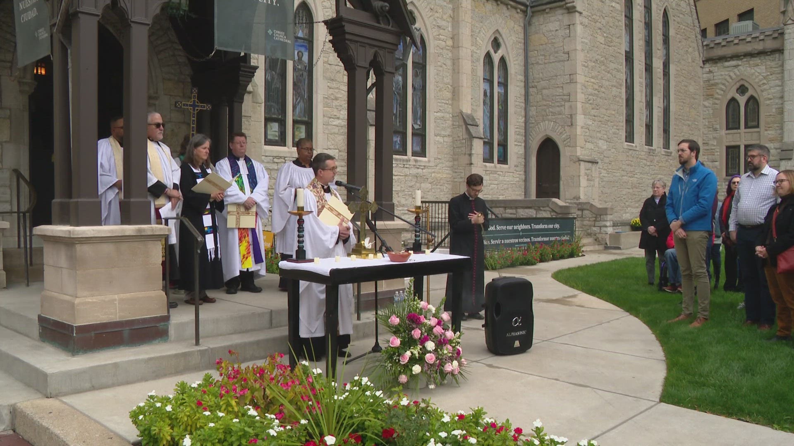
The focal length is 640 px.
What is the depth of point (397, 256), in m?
5.37
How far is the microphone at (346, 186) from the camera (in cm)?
585.9
